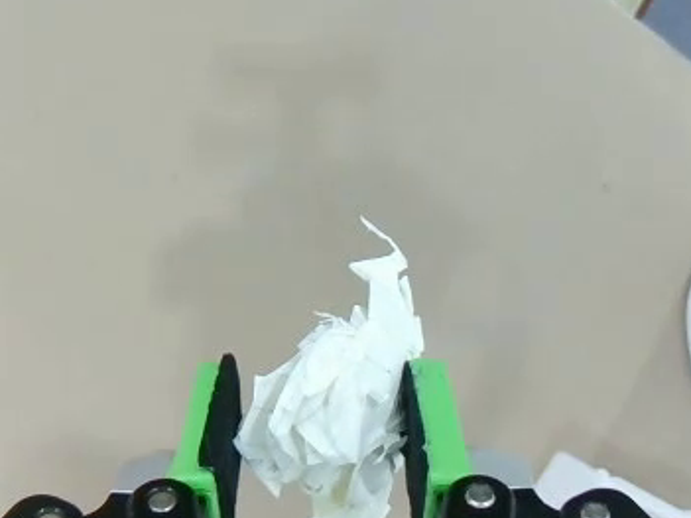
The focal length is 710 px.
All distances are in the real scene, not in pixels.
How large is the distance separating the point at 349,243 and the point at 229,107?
3.71 inches

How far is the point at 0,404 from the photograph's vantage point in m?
0.365

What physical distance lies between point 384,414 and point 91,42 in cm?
29.3

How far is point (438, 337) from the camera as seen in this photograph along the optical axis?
0.384 metres

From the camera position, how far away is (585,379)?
39.5 centimetres

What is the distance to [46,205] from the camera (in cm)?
35.6

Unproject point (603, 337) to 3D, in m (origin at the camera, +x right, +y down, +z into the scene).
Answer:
(0.148, 0.047, 0.393)

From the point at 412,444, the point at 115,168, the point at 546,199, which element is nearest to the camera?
the point at 412,444

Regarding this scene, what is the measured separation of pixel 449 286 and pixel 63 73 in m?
0.235

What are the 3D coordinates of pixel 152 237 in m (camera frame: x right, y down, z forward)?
(-0.100, -0.011, 0.364)

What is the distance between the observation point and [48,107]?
351 millimetres

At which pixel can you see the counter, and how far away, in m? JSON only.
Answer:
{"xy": [105, 170], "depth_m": 0.358}

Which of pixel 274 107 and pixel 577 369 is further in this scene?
pixel 577 369

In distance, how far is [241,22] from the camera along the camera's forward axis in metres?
0.357

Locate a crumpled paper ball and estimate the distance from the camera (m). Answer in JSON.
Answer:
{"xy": [333, 422], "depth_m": 0.133}

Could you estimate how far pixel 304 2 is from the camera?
358mm

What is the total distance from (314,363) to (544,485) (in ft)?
0.981

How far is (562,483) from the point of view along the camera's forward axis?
37.1 cm

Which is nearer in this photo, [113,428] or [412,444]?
[412,444]
